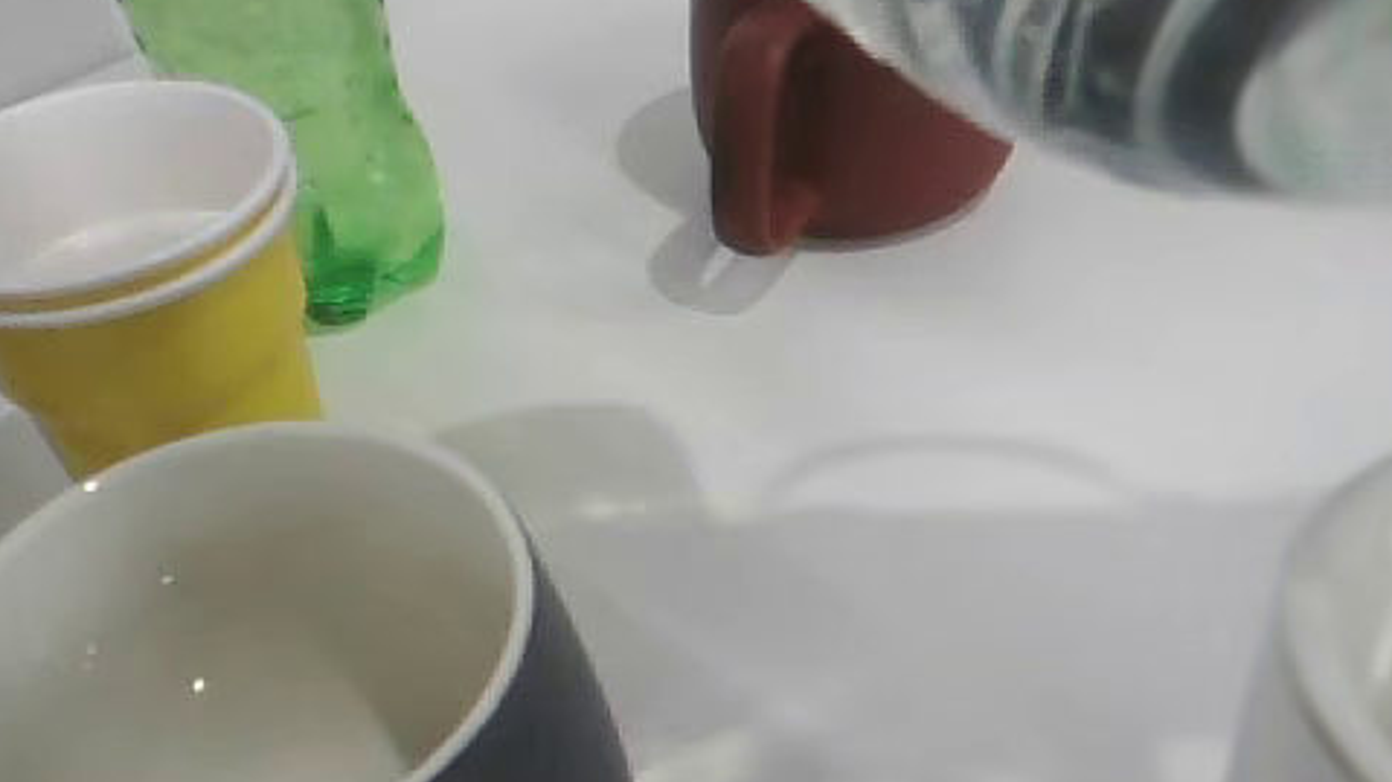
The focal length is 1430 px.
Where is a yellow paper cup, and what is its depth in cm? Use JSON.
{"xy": [187, 356], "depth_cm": 25.7}
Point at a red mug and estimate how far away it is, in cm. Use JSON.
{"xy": [826, 143], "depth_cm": 35.3}
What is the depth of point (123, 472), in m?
0.198
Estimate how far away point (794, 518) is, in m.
0.305
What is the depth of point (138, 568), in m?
0.204
